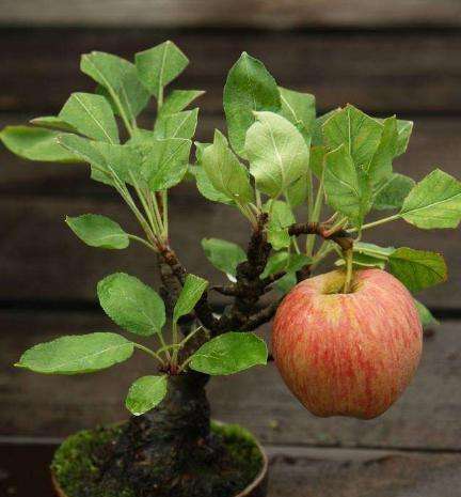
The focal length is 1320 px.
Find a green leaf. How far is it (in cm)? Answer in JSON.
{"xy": [77, 354], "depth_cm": 64.5}
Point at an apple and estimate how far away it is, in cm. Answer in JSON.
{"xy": [348, 343], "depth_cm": 61.4}
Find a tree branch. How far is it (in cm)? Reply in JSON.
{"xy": [322, 232], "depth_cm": 64.5}
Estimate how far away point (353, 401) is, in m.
0.626
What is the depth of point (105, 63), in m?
0.726
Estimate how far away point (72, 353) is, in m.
0.645
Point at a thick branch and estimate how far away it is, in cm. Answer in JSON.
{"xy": [176, 284], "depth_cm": 72.3}
